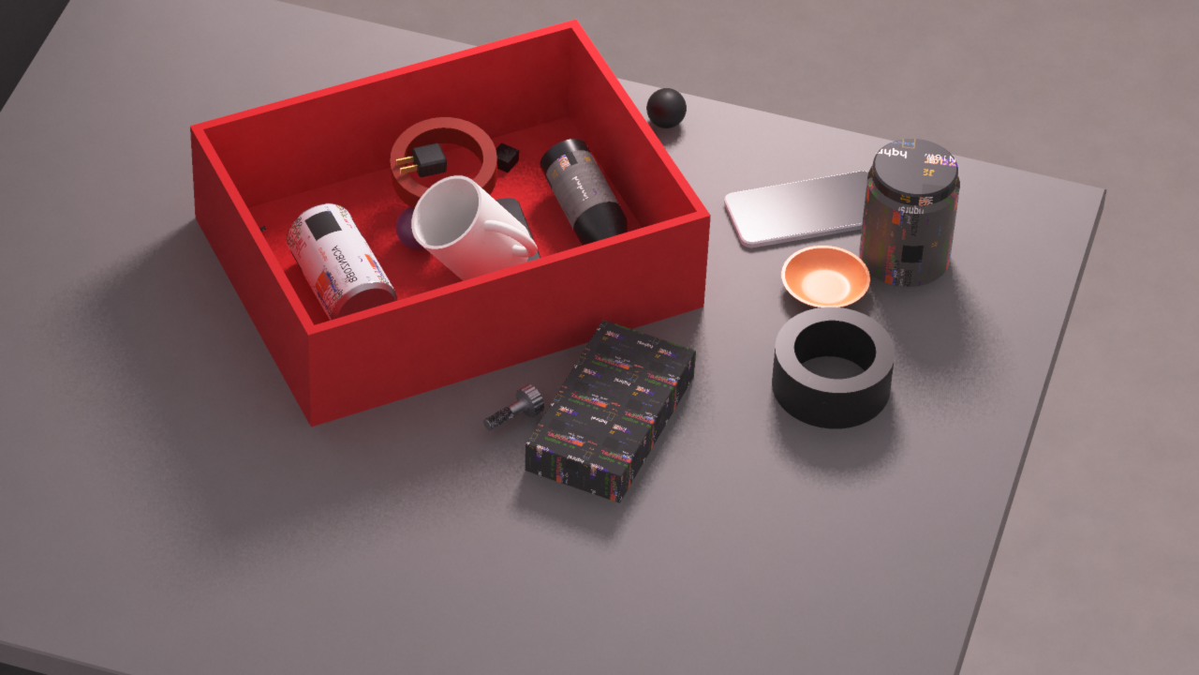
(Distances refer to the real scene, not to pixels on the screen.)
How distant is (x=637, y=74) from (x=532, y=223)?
161.5 cm

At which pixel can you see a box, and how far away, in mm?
(610,411), 3502 mm

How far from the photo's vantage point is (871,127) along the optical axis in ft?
17.222

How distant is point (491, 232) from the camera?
140.80 inches

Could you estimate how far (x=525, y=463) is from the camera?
3488 millimetres

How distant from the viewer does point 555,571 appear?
3.413 m

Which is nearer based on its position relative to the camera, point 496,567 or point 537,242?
point 496,567

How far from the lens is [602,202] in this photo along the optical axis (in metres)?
3.668

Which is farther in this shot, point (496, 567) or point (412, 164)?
point (412, 164)

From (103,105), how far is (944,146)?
170.3cm

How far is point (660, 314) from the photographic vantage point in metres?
3.631

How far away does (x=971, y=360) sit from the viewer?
142.27 inches

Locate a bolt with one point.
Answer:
(523, 404)

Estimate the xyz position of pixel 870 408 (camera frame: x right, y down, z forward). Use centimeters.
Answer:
(24.9, 6.5, 354.2)

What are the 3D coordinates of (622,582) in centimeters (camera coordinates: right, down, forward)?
(2.0, 21.7, 340.6)

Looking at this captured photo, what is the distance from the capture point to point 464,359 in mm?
3553

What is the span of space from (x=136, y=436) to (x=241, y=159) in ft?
1.040

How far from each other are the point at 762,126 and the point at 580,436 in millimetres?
497

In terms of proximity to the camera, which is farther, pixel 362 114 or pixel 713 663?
pixel 362 114
